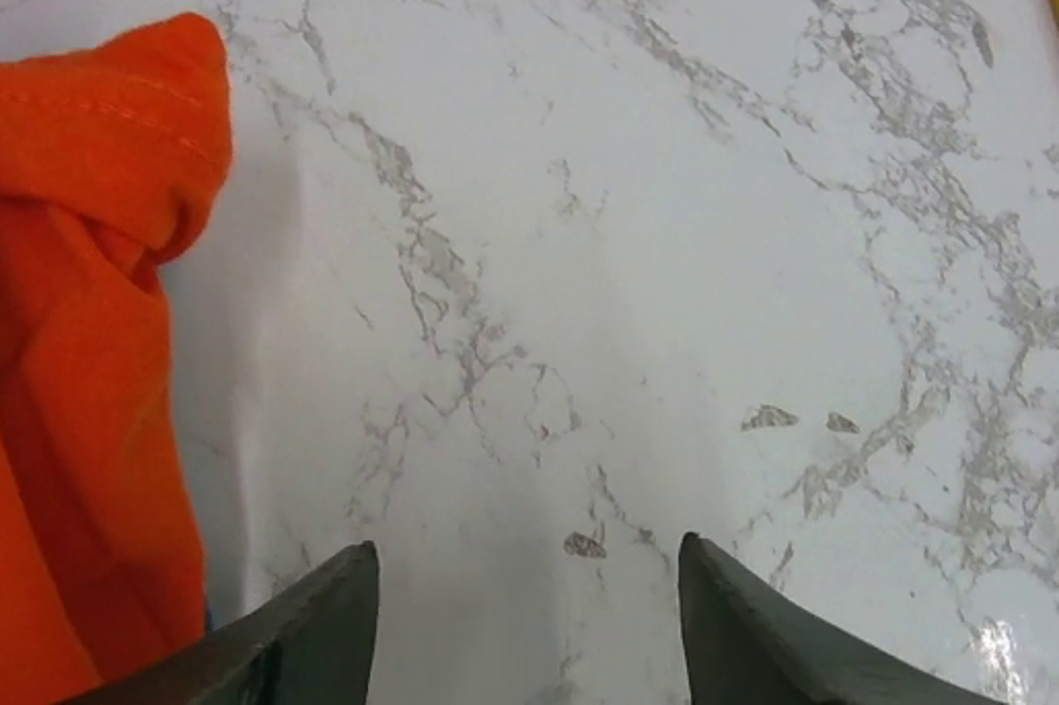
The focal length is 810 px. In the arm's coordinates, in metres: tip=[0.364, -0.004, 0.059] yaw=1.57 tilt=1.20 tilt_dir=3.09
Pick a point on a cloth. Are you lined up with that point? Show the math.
Cloth: pixel (38, 560)
Spot straight below the gripper: (508, 599)
Offset right in the picture: about -0.077 m
Offset up in the picture: about -0.005 m (as if seen from straight overhead; perspective puts the point's pixel above the landing spot)
Picture right, in the arm's axes = (cos(yaw), sin(yaw)) = (cos(1.57), sin(1.57)) = (0.001, 1.000)
Picture up, in the arm's axes = (-sin(yaw), cos(yaw)) = (-1.000, 0.001)
Move = offset right * picture right + offset up * picture up = -0.077 * (0.001, 1.000) + (-0.005) * (-1.000, 0.001) = (0.005, -0.077) m
New position = tip + move = (0.364, -0.004) + (0.005, -0.077) = (0.369, -0.081) m
Distance to move = sqrt(0.005^2 + (-0.077)^2) = 0.077 m
Lined up (within 0.02 m)? 0.077 >= 0.02, so no
